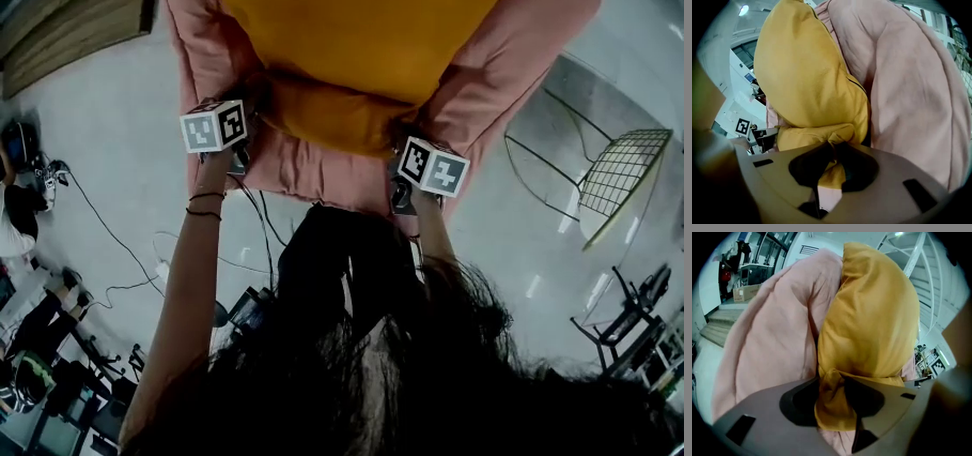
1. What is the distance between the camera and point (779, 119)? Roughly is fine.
29 cm.
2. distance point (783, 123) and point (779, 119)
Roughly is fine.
3 cm.
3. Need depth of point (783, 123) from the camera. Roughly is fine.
29 cm.
